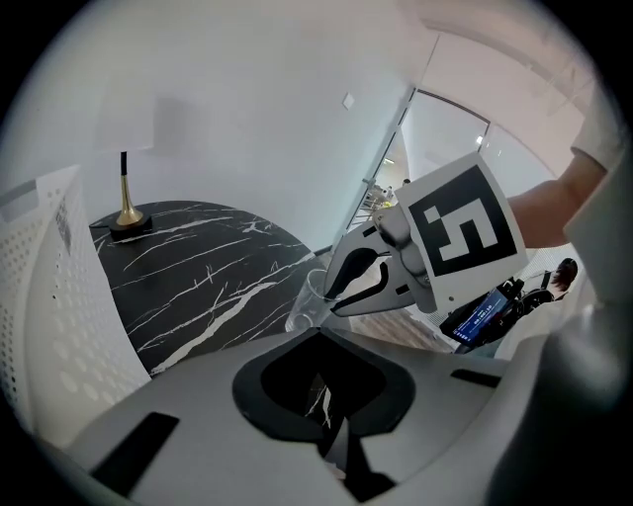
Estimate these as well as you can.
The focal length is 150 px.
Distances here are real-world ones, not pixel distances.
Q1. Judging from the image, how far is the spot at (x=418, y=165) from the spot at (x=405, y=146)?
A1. 0.620 m.

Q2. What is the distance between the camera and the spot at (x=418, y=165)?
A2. 2.411 m.

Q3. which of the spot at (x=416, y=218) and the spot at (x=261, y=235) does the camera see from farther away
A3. The spot at (x=261, y=235).

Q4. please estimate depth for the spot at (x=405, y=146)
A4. 2.071 m.

